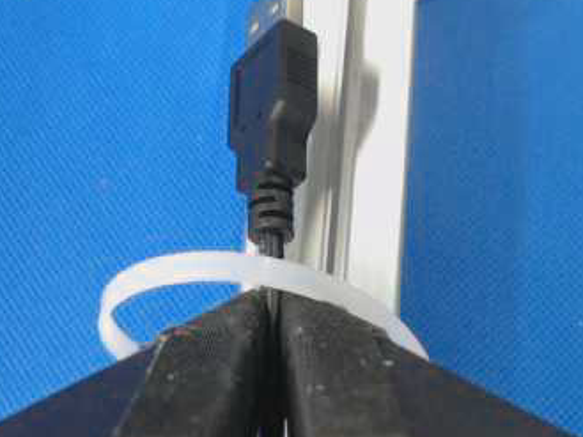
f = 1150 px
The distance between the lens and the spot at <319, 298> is 14.1cm.
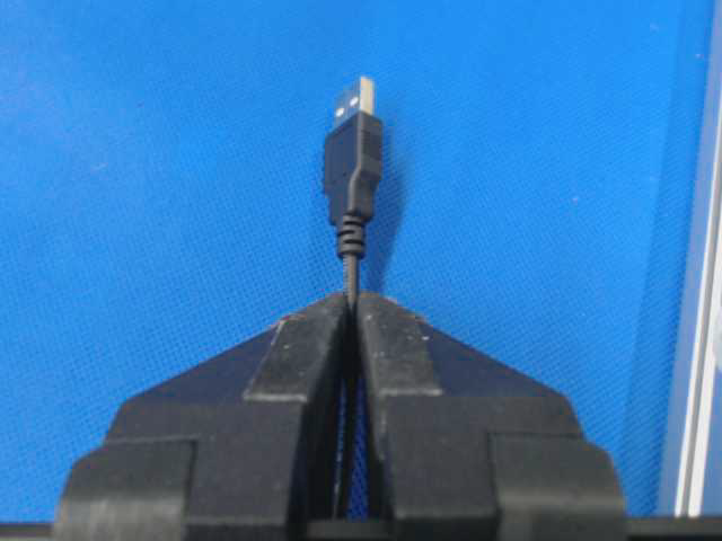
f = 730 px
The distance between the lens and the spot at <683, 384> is 17.0cm.
